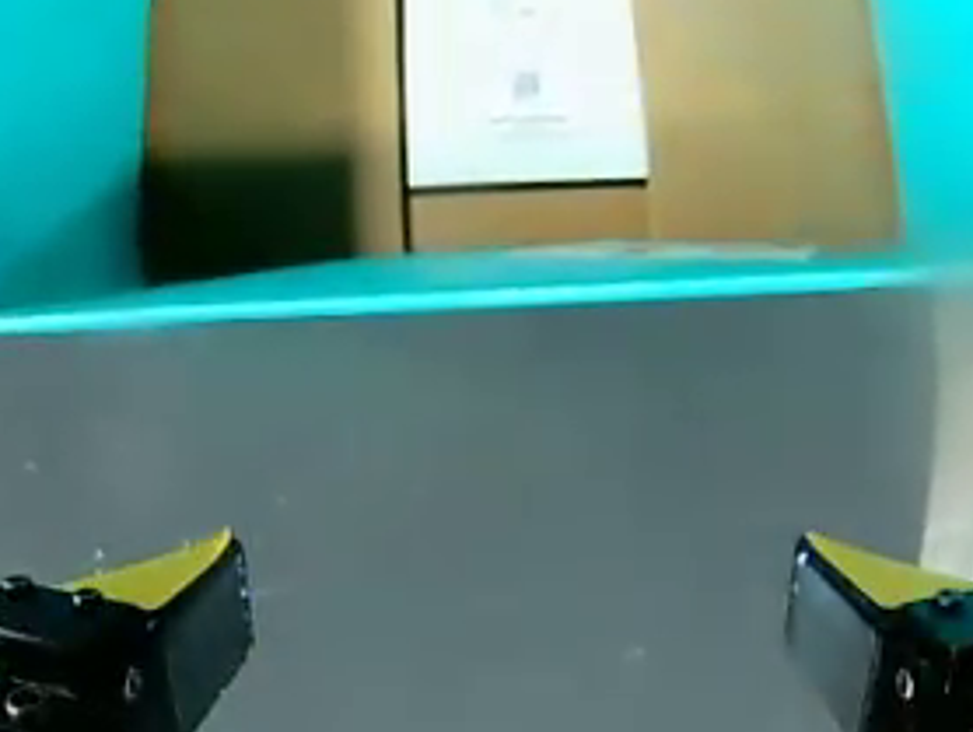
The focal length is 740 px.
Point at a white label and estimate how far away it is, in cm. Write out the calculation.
Pixel: (526, 92)
Edge pixels: (405, 36), (632, 27)
Size in the image = √((632 − 405)² + (36 − 27)²) = 227 px
True size ≈ 11.2 cm
Distance from the camera = focal length × true size / size in the image = 740 × 11.2 / 227 = 36.5 cm
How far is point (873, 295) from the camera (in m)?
0.351
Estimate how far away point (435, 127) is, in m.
0.348
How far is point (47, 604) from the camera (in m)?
0.073
